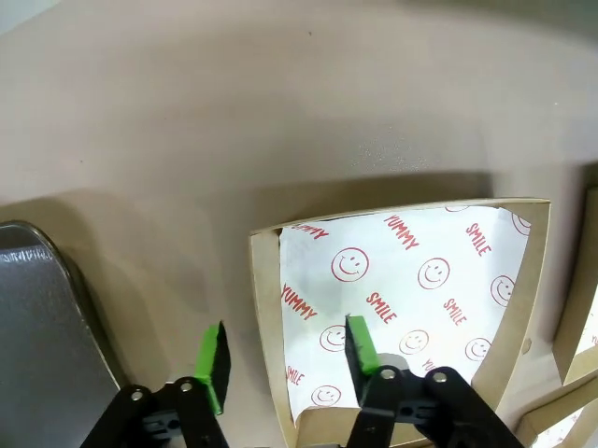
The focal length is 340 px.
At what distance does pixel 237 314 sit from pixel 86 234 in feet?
0.29

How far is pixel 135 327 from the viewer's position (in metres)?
0.17

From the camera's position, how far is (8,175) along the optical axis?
0.13m

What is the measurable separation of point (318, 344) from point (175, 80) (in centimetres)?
14.8

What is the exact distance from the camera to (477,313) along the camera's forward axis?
17.1 centimetres

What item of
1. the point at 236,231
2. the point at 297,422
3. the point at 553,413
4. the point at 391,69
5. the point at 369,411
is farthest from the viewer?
the point at 553,413

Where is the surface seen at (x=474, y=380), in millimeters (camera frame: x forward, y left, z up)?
(187, -116, -100)

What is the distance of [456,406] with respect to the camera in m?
0.08

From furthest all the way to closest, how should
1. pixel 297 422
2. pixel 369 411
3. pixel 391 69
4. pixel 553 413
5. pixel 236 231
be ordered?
pixel 553 413 > pixel 297 422 > pixel 236 231 > pixel 391 69 > pixel 369 411

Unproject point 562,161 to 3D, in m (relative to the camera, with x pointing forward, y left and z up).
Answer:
(0.146, -0.148, 0.038)

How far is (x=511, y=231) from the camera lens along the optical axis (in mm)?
146

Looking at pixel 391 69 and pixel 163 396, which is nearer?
pixel 163 396

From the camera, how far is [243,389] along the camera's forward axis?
18.4cm

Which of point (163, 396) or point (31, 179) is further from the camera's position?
point (31, 179)

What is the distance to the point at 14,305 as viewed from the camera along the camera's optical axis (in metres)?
0.16

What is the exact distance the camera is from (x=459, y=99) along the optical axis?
13.5cm

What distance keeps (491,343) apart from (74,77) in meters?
0.27

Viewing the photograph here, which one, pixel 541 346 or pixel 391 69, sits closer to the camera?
pixel 391 69

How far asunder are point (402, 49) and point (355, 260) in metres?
0.10

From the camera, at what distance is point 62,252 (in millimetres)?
150

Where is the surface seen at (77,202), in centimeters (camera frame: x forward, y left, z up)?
(14.2, 10.9, 1.3)

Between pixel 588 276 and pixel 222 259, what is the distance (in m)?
0.22

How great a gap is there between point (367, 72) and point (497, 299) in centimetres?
13.7
